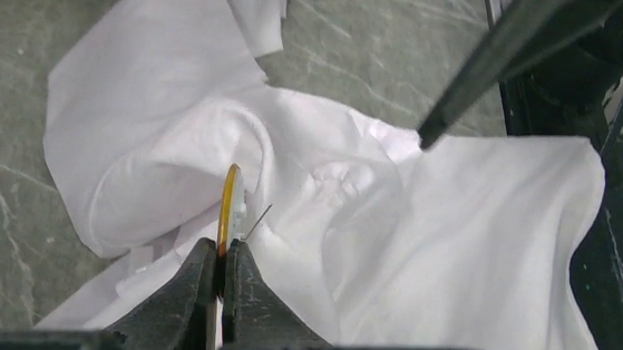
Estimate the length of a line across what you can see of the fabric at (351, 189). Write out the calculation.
Physical span ~ 40.9 cm
Opposite edges: (48, 112), (575, 246)
Span in pixels = sqrt((575 - 48)**2 + (246 - 112)**2) = 544 px
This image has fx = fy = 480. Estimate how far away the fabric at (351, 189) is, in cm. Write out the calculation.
Distance = focal length * physical span / span in pixels = 480 * 40.9 / 544 = 36.1 cm
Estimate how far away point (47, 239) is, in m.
0.343
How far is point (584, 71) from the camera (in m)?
0.380
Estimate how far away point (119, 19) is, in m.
0.432
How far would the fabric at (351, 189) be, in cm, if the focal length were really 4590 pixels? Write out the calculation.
Distance = focal length * physical span / span in pixels = 4590 * 40.9 / 544 = 345.1 cm
